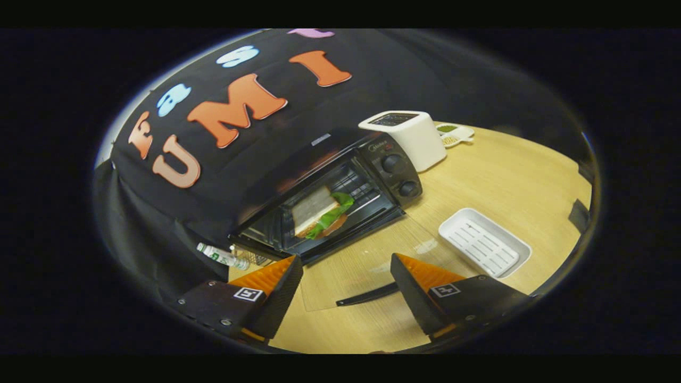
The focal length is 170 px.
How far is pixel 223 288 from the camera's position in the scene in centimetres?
6.8

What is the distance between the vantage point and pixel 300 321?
0.27 metres

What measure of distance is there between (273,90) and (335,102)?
0.894 ft

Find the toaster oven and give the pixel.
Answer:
[340, 186]

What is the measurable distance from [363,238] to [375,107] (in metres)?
0.65

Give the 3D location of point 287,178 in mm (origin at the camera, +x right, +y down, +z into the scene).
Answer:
(-103, -41, 296)

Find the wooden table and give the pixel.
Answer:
(511, 181)

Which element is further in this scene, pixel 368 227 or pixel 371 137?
pixel 368 227

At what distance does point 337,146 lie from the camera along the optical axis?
278 mm

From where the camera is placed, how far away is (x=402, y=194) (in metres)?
0.31

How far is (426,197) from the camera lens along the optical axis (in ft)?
1.13

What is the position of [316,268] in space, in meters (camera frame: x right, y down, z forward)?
(-0.066, 0.187, 0.370)

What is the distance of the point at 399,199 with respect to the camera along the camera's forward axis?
0.32 meters

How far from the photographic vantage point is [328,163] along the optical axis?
0.803 ft

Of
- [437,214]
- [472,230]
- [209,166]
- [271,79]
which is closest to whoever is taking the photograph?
[472,230]

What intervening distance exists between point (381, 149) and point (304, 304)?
1.264ft

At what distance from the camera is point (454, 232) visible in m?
0.24

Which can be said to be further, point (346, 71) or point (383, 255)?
point (346, 71)

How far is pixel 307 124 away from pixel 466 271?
753 mm
